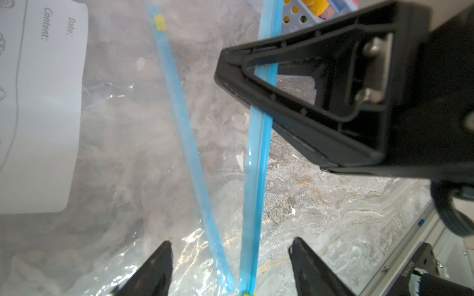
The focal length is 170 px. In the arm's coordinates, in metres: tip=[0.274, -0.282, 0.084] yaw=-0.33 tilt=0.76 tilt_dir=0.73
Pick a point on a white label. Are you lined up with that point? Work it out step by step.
White label: pixel (43, 102)
Where the gripper would land if it went straight down: (201, 220)
Error right in the image ≈ -0.121 m
Error up in the image ≈ 0.088 m
Image right, in the arm's axes = (cos(yaw), sin(yaw)) = (cos(-0.33), sin(-0.33)) = (0.946, -0.324)
Image up, in the arm's axes = (-sin(yaw), cos(yaw)) = (0.324, 0.946)
Move = error right × image right + error up × image up = -0.121 × (0.946, -0.324) + 0.088 × (0.324, 0.946) = (-0.086, 0.122) m
Target = tip + move = (0.274, -0.282) + (-0.086, 0.122) = (0.188, -0.160) m
Length of the move = √((-0.086)² + 0.122²) = 0.149 m
Lined up (within 0.02 m)? 0.149 ≥ 0.02, so no
